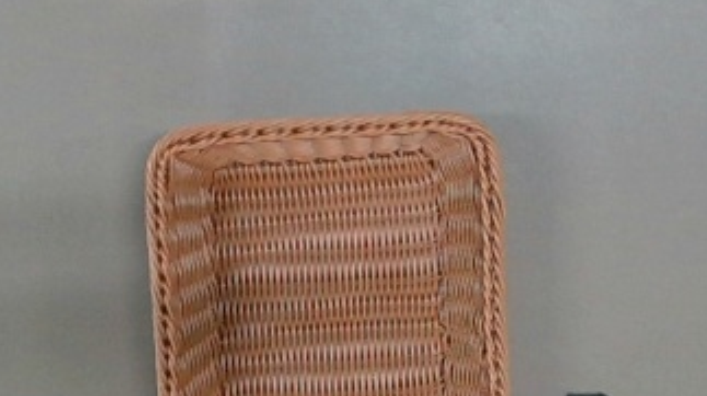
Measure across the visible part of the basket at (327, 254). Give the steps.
Actual size ≈ 24.2 cm
Edges: (158, 369), (503, 349)
Size in the image = √((503 − 158)² + (369 − 349)²) = 346 px
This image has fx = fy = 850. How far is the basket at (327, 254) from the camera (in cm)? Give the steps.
Depth = focal length × actual size / size in the image = 850 × 24.2 / 346 = 59.5 cm
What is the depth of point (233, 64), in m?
0.643
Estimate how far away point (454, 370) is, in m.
0.641
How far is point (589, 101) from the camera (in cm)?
65.1
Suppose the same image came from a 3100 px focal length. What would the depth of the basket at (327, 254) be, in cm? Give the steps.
Depth = focal length × actual size / size in the image = 3100 × 24.2 / 346 = 216.8 cm
